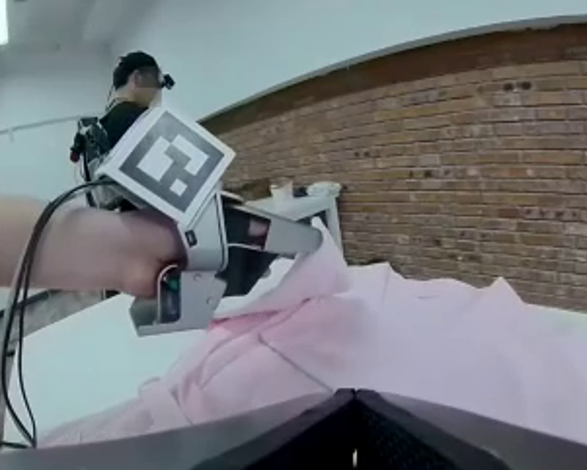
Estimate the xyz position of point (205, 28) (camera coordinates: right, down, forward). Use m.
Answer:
(-0.695, -1.506, 1.957)

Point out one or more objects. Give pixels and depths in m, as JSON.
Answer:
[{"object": "garment", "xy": [447, 330], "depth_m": 0.307}]

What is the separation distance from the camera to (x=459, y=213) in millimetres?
1216

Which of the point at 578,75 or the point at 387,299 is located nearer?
the point at 387,299

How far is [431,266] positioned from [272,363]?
4.257ft

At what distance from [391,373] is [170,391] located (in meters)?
0.249

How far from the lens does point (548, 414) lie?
157mm

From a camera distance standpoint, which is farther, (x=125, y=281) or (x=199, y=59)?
(x=199, y=59)

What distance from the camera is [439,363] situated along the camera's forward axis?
25.9 cm

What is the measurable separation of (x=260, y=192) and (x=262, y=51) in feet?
2.849

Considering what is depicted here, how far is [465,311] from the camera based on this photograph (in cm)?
33.1

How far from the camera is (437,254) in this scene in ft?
4.425

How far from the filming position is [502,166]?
1020 millimetres

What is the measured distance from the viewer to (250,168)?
2.222 metres

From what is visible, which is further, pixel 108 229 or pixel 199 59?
pixel 199 59

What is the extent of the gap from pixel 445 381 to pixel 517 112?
3.900 ft

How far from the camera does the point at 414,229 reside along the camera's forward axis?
1410 millimetres

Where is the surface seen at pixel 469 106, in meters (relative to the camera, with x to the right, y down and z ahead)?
(0.720, -0.564, 1.053)
